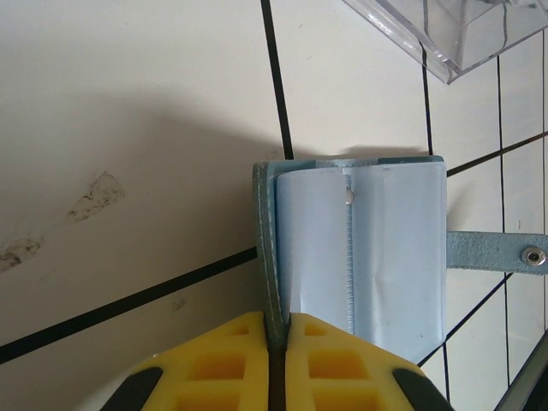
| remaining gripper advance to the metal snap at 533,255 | 0.058 m |
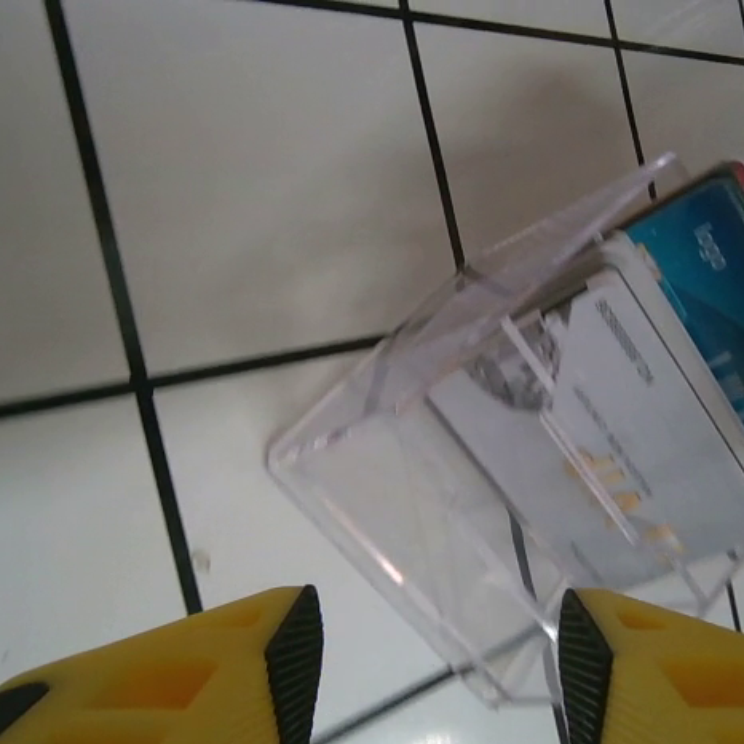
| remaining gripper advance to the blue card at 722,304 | 0.084 m |
